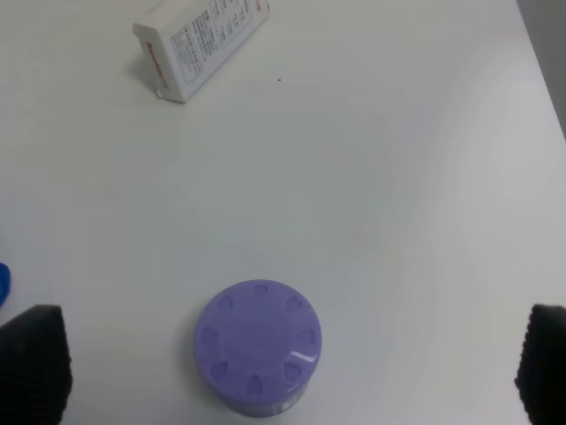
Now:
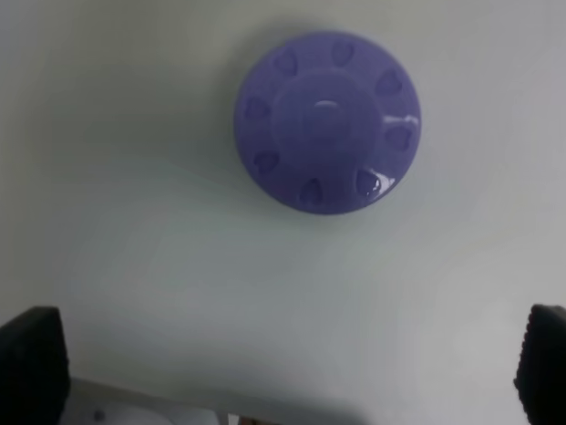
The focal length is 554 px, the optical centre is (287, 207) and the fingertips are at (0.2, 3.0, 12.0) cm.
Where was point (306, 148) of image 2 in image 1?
[246, 353]
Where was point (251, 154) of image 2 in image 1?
[207, 368]
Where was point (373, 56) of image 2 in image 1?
[280, 289]
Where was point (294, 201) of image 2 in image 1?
[243, 396]
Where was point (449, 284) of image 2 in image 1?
out of view
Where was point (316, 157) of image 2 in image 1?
[254, 358]
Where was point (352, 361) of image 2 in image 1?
out of view
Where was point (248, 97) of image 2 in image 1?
[201, 328]
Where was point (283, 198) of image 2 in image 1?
[235, 395]
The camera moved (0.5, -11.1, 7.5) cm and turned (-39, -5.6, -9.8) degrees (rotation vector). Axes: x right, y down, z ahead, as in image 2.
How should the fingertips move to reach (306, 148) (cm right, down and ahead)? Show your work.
Match in image 1: (246, 353)
Lens distortion: small
Without the rotation = (246, 353) rotated by (39, 5.6, 9.8) degrees = (310, -46)
Parallax in y = -46 - 148 = -194 px
Pixels from centre = -46 - 207 = -253 px
Depth = (focal length × move down - pixels from centre × move ahead) / parallax = (554 × (-11.1) - (-253) × 7.5) / (-194) = (-6149.4 - (-1897.5)) / (-194) = -4251.9 / (-194) = 21.9 cm
Right of the camera = (x - centre x) × depth / focal length = (306 - 287) × 21.9 / 554 = 0.8 cm
Down from the camera = (y - centre y) × depth / focal length = (148 - 207) × 21.9 / 554 = -2.3 cm
Offset = (right, down, depth) - fingertips = (0.8, -2.3, 21.9) - (0.2, 3.0, 12.0) = (0.6, -5.3, 9.9) cm
Would the fingertips close on that exact spot? no
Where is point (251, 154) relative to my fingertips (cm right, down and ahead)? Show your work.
Match in image 1: (207, 368)
Lens distortion: small
Without the rotation = (207, 368) rotated by (39, 5.6, 9.8) degrees = (268, -36)
Parallax in y = -36 - 154 = -190 px
Pixels from centre = -36 - 207 = -243 px
Depth = (focal length × move down - pixels from centre × move ahead) / parallax = (554 × (-11.1) - (-243) × 7.5) / (-190) = (-6149.4 - (-1822.5)) / (-190) = -4326.9 / (-190) = 22.8 cm
Right of the camera = (x - centre x) × depth / focal length = (251 - 287) × 22.8 / 554 = -1.5 cm
Down from the camera = (y - centre y) × depth / focal length = (154 - 207) × 22.8 / 554 = -2.2 cm
Offset = (right, down, depth) - fingertips = (-1.5, -2.2, 22.8) - (0.2, 3.0, 12.0) = (-1.7, -5.2, 10.8) cm
Would the fingertips close on that exact spot? no
